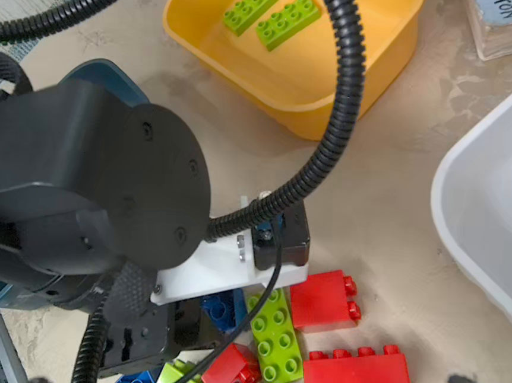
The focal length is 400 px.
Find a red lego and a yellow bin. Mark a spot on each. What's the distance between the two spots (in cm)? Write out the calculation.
Red lego: at (337, 374), depth ≈ 25.5 cm
Yellow bin: at (285, 78), depth ≈ 41.3 cm
Difference across the image ≈ 21.5 cm
Depth difference = 41.3 - 25.5 = 15.8 cm
Straight-line distance = √(difference across the image² + depth difference²) = √(21.5² + 15.8²) = 26.7 cm
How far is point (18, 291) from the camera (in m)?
0.352
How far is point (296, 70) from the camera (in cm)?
41.2
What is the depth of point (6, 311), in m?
0.424
